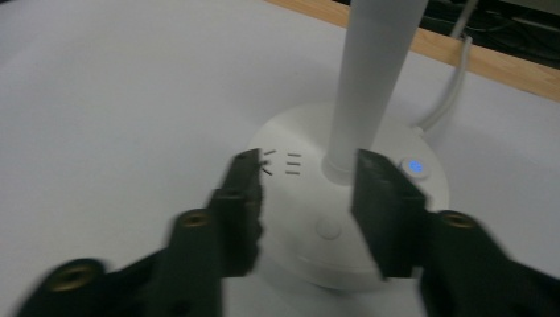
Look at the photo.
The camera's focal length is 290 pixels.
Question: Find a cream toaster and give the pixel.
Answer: I don't see a cream toaster.

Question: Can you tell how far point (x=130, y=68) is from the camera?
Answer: Its depth is about 27.1 cm.

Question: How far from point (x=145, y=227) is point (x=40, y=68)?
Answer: Just about 21.7 cm.

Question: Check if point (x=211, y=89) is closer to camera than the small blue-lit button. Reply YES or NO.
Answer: NO

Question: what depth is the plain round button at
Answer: The plain round button sits about 14.0 cm away.

